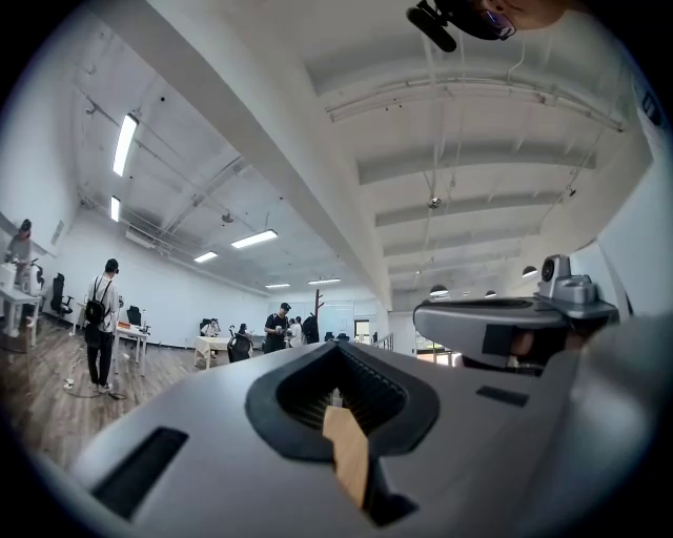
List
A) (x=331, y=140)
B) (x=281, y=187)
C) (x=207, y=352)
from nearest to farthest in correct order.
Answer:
(x=281, y=187), (x=331, y=140), (x=207, y=352)

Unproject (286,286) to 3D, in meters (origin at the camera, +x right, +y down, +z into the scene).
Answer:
(-1.798, 0.767, 5.704)

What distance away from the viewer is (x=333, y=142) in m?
1.500

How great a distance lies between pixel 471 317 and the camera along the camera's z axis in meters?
0.068

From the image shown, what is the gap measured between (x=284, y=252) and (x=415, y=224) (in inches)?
139.58

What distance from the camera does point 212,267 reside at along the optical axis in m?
4.253

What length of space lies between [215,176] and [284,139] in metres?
2.114

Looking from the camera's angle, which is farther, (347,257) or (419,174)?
(419,174)

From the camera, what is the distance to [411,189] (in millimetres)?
2594

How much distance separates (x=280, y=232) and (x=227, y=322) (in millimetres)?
3602

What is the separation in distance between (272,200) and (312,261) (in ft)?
8.448

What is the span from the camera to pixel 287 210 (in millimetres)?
2978

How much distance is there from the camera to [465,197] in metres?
2.596

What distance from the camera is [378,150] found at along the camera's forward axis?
197.8 centimetres

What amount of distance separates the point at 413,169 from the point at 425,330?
8.907ft

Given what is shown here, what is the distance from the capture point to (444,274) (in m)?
5.076

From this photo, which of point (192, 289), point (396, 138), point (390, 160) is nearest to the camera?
point (396, 138)

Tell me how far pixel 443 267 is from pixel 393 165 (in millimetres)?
3915

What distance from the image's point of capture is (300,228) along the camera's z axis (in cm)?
348.6

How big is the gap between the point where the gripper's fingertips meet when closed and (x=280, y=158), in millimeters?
931

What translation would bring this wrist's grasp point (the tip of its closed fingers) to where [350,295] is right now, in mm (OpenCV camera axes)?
(532, 983, 5247)

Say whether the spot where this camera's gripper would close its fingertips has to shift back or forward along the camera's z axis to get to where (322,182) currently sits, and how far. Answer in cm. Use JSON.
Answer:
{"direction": "forward", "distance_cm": 102.2}

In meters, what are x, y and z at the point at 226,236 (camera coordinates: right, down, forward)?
(-2.815, -0.750, 3.616)

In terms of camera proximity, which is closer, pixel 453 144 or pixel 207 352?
pixel 453 144

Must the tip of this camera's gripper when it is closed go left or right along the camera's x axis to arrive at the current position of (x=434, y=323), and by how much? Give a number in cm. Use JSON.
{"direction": "right", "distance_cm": 5.7}

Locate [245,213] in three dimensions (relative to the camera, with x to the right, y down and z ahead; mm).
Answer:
(-1861, -1084, 2956)

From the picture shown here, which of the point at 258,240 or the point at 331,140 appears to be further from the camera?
the point at 258,240
